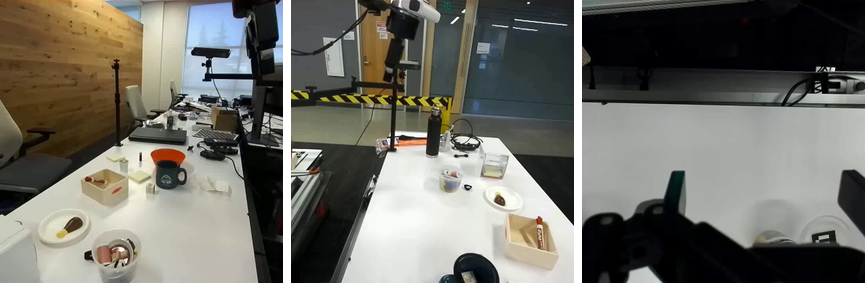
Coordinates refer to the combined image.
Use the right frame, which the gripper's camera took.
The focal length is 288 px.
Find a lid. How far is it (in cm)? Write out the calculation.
Position in the image: (826, 233)
Edge pixels: (803, 228), (849, 231)
Span in the image = sqrt((849 - 803)**2 + (231 - 228)**2) = 46 px
Actual span ~ 10.3 cm
Distance from the camera = focal length * actual span / span in the image = 288 * 10.3 / 46 = 64.5 cm
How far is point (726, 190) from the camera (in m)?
0.62
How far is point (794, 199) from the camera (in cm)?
63.3
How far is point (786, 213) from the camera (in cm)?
63.5
